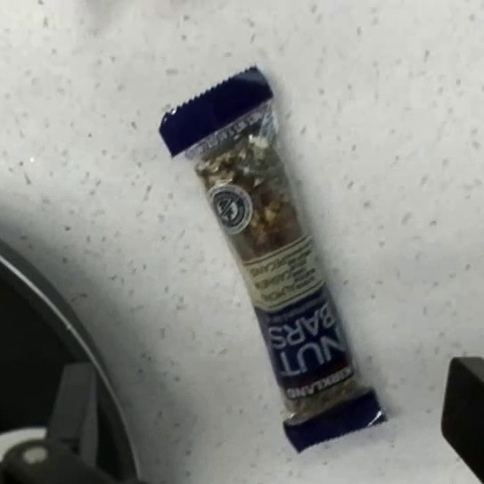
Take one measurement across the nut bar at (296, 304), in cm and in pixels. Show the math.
Physical span ≈ 16.5 cm
Edge pixels: (207, 90), (350, 432)
Span in the image = sqrt((350 - 207)^2 + (432 - 90)^2) = 371 px
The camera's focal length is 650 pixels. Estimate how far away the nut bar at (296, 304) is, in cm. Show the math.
Depth = focal length * physical span / span in the image = 650 * 16.5 / 371 = 28.9 cm
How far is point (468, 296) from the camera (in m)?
0.29
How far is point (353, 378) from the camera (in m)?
0.29
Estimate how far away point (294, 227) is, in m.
0.26
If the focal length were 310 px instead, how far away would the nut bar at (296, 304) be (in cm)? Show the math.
Depth = focal length * physical span / span in the image = 310 * 16.5 / 371 = 13.8 cm
